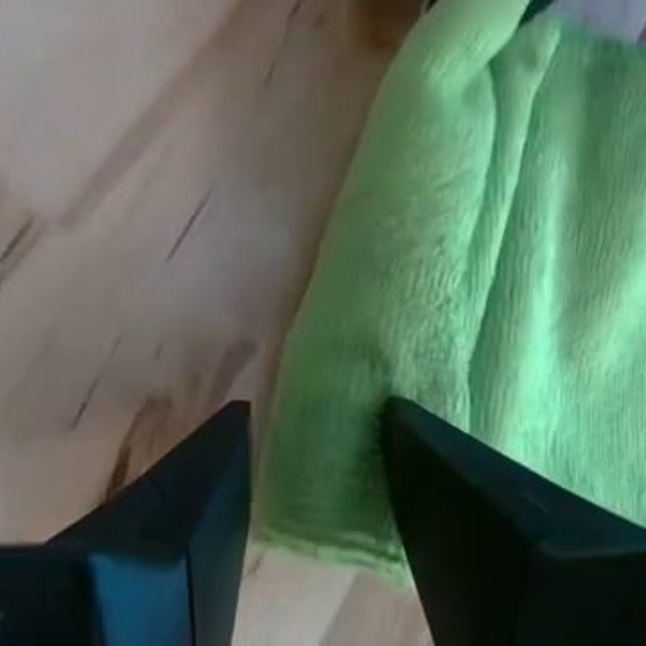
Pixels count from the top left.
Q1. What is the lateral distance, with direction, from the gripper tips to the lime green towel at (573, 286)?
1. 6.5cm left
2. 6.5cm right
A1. 2. 6.5cm right

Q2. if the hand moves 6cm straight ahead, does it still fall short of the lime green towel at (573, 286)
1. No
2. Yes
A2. 1. No

